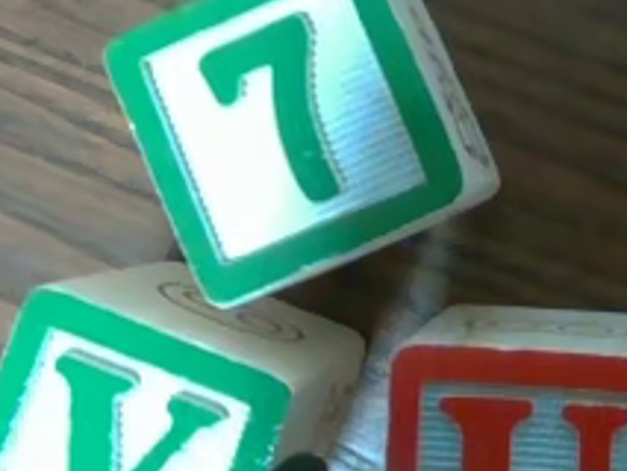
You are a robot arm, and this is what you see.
Q1. please estimate depth for pixel column 357, row 401
Tell me briefly.
A1. 130 mm or so.

Q2. how far apart pixel column 345, row 460 and pixel column 622, row 10
Tell me briefly.
A2. It's about 69 mm.

Q3. Is the separation between pixel column 142, row 278 and the camera under 70 mm? (Y/N)
A3. N

Q4. Estimate how far from the lens pixel column 345, row 460 is. Tell me briefly.
A4. I'd say 131 mm.

